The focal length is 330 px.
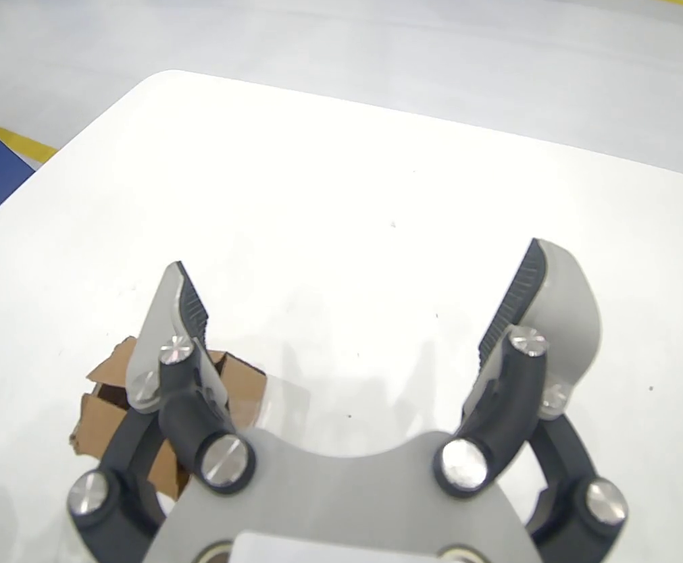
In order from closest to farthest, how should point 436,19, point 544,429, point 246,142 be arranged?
point 544,429 → point 246,142 → point 436,19

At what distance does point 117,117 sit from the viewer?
1.590 feet

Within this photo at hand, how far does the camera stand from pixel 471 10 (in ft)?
6.000

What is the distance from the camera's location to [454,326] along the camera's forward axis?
29.2 centimetres

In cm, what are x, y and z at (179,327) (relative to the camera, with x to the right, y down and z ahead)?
(-4.4, 1.3, 9.1)

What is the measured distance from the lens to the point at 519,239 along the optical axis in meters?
0.324

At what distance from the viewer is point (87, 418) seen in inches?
7.63

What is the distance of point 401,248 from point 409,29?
2103mm

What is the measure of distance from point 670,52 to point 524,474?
2.421 m

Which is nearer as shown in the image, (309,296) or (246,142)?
(309,296)

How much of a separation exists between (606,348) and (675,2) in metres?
3.006

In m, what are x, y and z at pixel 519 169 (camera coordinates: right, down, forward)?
(0.210, -0.130, 0.364)

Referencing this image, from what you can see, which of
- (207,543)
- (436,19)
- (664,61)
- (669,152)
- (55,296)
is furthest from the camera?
(436,19)

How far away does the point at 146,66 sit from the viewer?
189.5 centimetres

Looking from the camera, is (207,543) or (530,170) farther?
(530,170)

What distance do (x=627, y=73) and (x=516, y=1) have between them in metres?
0.923

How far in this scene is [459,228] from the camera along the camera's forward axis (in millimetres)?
336

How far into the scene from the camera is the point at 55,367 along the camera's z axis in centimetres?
30.7

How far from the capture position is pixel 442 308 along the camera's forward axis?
30.0cm

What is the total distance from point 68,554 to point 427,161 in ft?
1.624

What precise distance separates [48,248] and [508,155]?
0.571 metres

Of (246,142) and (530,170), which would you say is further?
(246,142)

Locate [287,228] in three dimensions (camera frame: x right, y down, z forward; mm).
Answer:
(-55, -58, 355)
